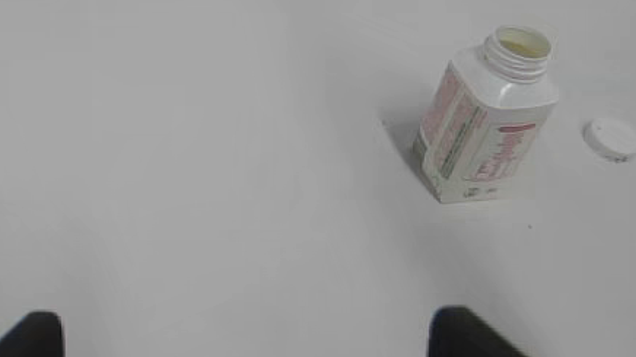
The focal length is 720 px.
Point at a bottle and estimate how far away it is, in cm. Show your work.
Pixel: (496, 96)
Edges: (438, 198), (533, 29)
Size in the image = sqrt((533 - 438)**2 + (198 - 29)**2) = 194 px
Actual size ~ 10.4 cm
Distance from the camera = focal length * actual size / size in the image = 720 * 10.4 / 194 = 38.6 cm
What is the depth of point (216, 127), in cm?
43.7
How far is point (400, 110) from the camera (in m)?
0.466
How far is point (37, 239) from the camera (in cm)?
36.5
